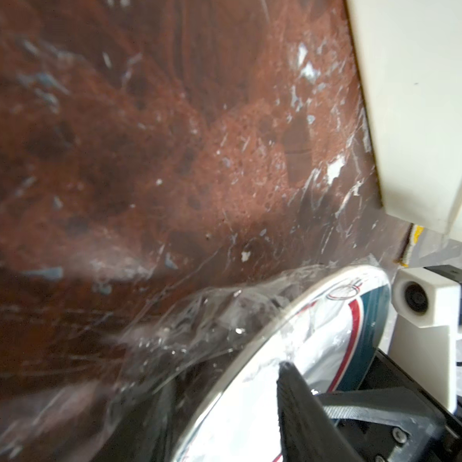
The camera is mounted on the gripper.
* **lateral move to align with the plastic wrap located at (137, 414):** 0.9 in left.
